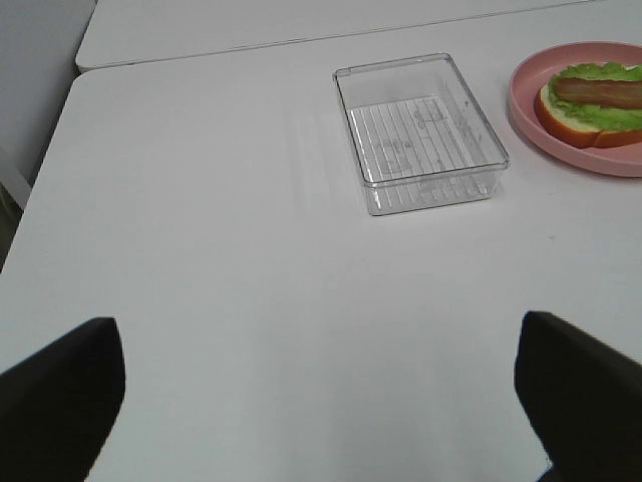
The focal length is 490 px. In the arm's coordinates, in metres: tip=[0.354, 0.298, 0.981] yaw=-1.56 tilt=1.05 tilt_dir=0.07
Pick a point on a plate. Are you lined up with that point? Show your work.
Plate: pixel (616, 161)
Going straight down, the gripper lands: below the picture
Offset right in the picture ≈ 0.258 m
Offset up in the picture ≈ 0.283 m
Picture right, in the arm's axes = (cos(yaw), sin(yaw)) = (cos(-1.56), sin(-1.56)) = (0.011, -1.000)
Picture up, in the arm's axes = (-sin(yaw), cos(yaw)) = (1.000, 0.011)
Move = offset right × picture right + offset up × picture up = 0.258 × (0.011, -1.000) + 0.283 × (1.000, 0.011) = (0.286, -0.255) m
New position = tip + move = (0.354, 0.298) + (0.286, -0.255) = (0.640, 0.043) m
Length of the move = √(0.286² + (-0.255)²) = 0.383 m
Lined up (within 0.02 m)? 0.383 ≥ 0.02, so no
